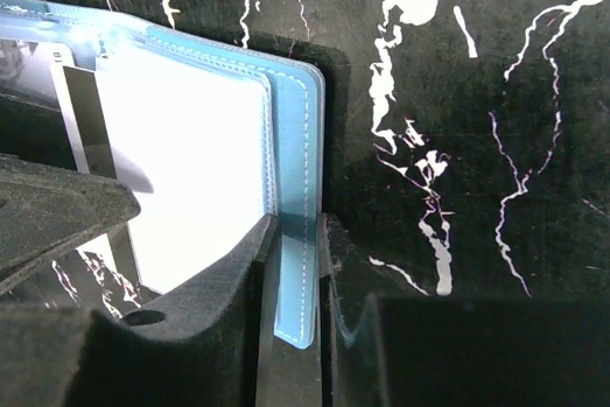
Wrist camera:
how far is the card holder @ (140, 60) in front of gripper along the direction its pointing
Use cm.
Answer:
Around 3.3 centimetres to go.
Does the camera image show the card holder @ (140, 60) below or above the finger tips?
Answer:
In the camera image, the card holder @ (140, 60) is above the finger tips.
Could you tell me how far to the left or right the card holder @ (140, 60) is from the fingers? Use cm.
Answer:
Close to 4.3 centimetres left.
